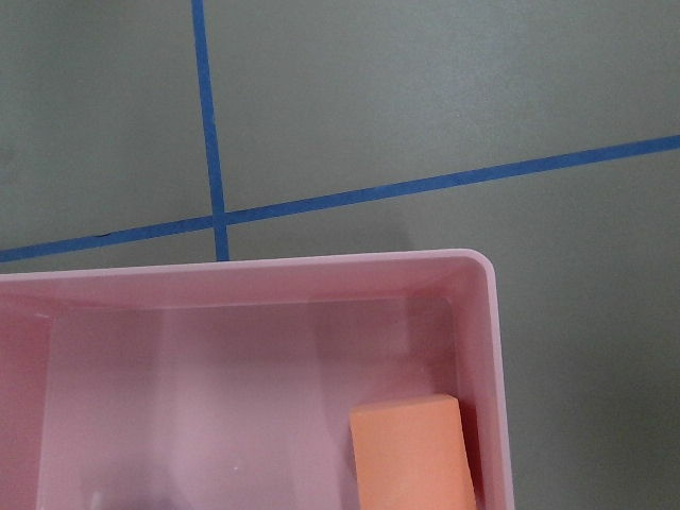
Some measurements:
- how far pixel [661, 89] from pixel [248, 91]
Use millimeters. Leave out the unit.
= 317
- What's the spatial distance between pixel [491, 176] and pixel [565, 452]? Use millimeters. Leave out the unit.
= 197
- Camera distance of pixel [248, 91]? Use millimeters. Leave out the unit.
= 402
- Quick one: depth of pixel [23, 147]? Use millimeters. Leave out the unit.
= 415
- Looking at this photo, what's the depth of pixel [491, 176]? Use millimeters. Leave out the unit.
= 365
